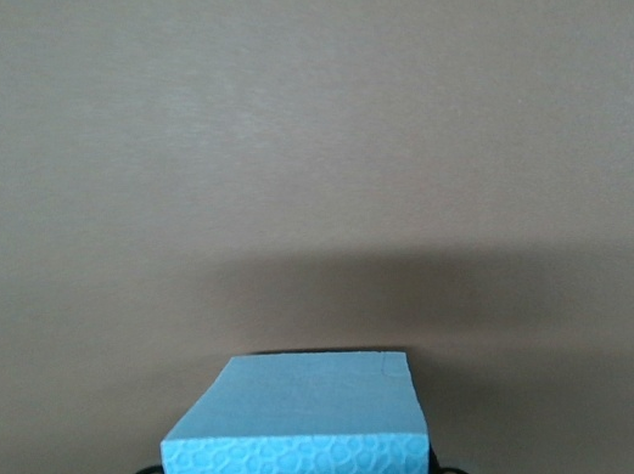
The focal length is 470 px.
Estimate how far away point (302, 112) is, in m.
0.158
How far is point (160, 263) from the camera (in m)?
0.166
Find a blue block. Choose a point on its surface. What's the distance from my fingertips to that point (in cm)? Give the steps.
Where the fingertips would meet: pixel (316, 433), depth ≈ 16.4 cm
Blue block: pixel (291, 429), depth ≈ 10.7 cm
Ahead = object depth - fingertip depth = 10.7 - 16.4 = -5.7 cm
Right of the fingertips ≈ -0.2 cm
Down from the fingertips ≈ -2.3 cm
Straight-line distance = √(ahead² + right² + down²) = √((-5.7)² + (-0.2)² + (-2.3)²) = 6.1 cm
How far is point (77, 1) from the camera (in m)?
0.151
